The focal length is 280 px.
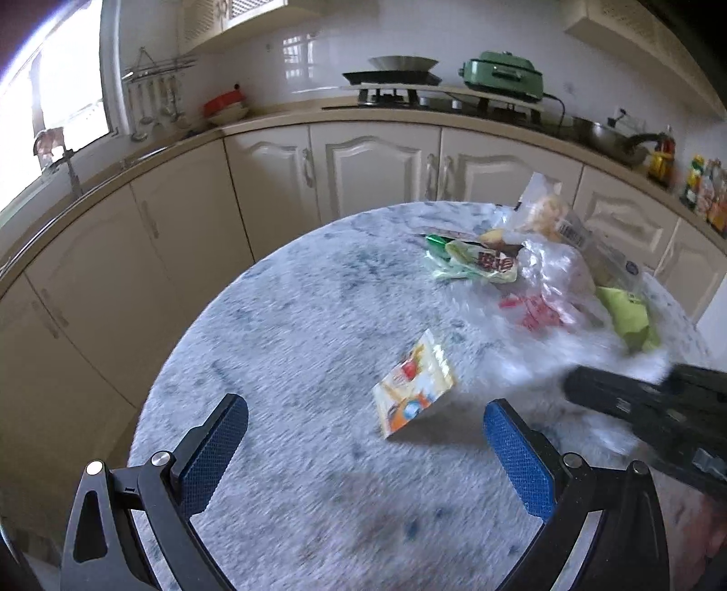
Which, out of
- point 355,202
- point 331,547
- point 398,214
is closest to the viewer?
point 331,547

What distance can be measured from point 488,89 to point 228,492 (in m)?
1.004

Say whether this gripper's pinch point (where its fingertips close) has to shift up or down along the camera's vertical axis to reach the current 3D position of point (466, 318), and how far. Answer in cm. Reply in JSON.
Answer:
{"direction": "up", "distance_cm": 3.3}

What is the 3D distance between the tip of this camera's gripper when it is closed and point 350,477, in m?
0.048

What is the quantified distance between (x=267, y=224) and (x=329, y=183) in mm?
373

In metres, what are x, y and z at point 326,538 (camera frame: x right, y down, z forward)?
(-0.018, 0.106, 0.107)

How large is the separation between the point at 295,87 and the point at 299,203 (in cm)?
80.2

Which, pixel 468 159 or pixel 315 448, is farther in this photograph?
pixel 468 159

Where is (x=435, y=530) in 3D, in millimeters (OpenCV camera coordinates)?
(34, 103, 108)

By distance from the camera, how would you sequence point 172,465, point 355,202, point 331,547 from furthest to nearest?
point 355,202, point 331,547, point 172,465

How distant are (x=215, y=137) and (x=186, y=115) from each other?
2.025 ft

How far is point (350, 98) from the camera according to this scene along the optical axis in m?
1.098

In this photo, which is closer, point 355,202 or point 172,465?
point 172,465

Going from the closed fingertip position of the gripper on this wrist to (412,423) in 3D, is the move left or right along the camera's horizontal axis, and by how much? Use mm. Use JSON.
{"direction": "right", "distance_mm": 27}

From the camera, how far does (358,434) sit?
0.148m

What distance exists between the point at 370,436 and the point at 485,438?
6.5 centimetres

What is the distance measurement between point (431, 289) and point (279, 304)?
0.124 meters

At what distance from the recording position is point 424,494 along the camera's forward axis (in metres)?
0.122

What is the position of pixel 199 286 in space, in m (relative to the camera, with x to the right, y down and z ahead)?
(-0.659, -0.120, 1.023)

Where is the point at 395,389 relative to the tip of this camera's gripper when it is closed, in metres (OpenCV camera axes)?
(0.018, 0.005, 0.021)

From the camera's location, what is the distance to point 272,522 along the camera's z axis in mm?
111

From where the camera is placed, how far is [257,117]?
3.318 ft

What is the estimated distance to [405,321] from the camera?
20.7 centimetres

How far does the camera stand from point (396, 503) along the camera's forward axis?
0.392 feet

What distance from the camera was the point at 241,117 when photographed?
4.041ft

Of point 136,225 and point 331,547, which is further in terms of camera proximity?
point 136,225

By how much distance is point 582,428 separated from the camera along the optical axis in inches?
5.30
